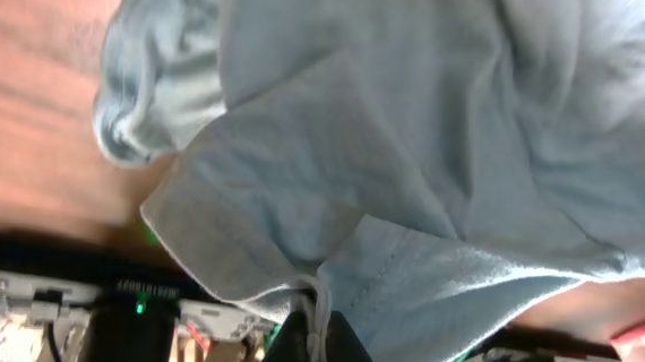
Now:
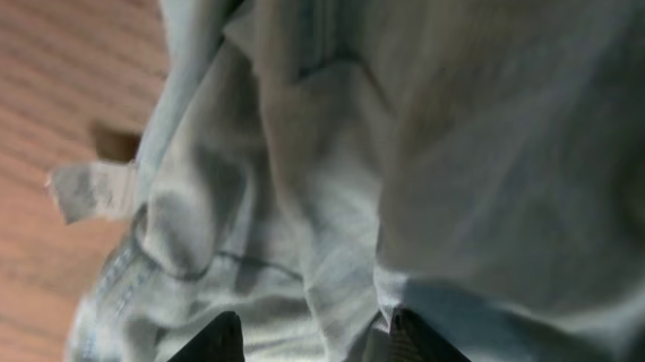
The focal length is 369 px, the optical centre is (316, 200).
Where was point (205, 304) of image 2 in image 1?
[189, 44]
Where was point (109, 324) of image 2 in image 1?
[132, 37]
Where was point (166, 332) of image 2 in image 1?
[163, 65]
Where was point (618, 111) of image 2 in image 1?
out of view
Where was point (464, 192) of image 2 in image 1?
out of view
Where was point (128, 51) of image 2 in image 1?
out of view
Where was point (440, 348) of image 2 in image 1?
on the gripper
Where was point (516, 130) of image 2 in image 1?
out of view
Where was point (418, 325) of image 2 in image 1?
on the gripper
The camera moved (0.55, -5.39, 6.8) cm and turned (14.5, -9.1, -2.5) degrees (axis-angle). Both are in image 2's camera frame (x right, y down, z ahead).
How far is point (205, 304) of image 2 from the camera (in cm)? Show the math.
Match in image 1: (189, 44)
Lens distortion: small
With the camera's turn undone = (189, 44) rotated by (-14.5, 9.1, 2.5) degrees = (262, 146)
Parallax in y = 146 − 304 = -158 px
Pixels from centre = 146 − 200 = -54 px
Depth = (focal length × move down − pixels from centre × move ahead) / parallax = (369 × (-5.39) − (-54) × 6.8) / (-158) = (-1988.91 − (-367.2)) / (-158) = -1621.71 / (-158) = 10.3 cm
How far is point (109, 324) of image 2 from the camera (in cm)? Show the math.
Match in image 1: (132, 37)
Lens distortion: small
With the camera's turn undone = (132, 37) rotated by (-14.5, 9.1, 2.5) degrees = (215, 140)
Parallax in y = 140 − 324 = -184 px
Pixels from centre = 140 − 200 = -60 px
Depth = (focal length × move down − pixels from centre × move ahead) / parallax = (369 × (-5.39) − (-60) × 6.8) / (-184) = (-1988.91 − (-408)) / (-184) = -1580.91 / (-184) = 8.6 cm
